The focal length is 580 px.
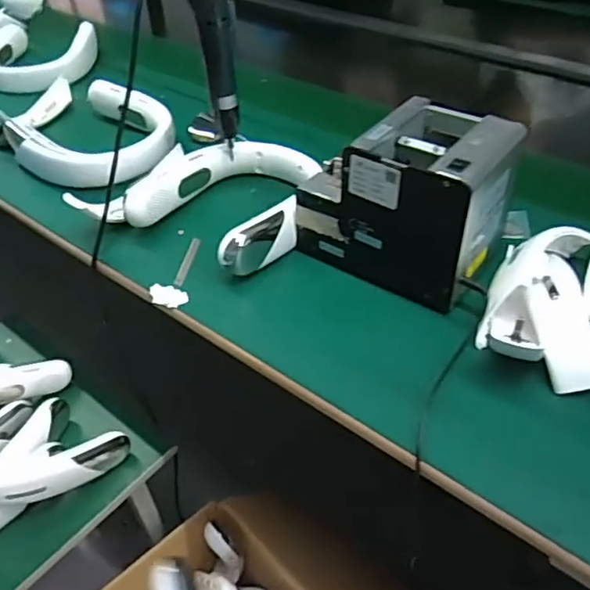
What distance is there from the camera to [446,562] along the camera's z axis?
866mm

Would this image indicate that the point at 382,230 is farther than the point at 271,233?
No

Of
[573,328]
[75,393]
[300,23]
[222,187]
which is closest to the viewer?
[573,328]

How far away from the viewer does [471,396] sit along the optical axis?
0.566 m

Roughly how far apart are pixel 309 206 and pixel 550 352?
26.5 centimetres

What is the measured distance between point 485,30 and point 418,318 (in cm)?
136.8

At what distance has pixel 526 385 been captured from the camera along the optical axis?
0.516 m

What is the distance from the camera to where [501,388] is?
21.27 inches

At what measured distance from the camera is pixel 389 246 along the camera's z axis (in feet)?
1.835

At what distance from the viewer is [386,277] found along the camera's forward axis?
58.6cm

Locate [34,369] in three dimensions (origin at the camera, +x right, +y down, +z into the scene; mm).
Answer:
(-364, 104, 815)

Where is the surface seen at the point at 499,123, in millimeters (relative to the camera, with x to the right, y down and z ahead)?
(189, -159, 538)

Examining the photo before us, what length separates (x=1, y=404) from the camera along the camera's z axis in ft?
2.593

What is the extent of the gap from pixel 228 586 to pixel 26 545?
10.48 inches

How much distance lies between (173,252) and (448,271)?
0.314 m

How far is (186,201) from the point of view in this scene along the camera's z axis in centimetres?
70.9

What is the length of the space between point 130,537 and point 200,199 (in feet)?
2.426

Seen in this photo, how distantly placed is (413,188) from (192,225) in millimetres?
290

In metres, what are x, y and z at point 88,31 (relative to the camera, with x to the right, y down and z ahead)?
(-0.378, -0.481, 1.066)

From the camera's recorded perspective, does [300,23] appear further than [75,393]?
Yes

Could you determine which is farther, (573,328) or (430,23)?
(430,23)

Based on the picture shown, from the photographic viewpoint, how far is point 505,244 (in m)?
0.616

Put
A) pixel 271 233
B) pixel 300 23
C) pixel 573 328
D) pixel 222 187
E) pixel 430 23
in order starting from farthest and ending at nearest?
pixel 300 23, pixel 430 23, pixel 222 187, pixel 271 233, pixel 573 328
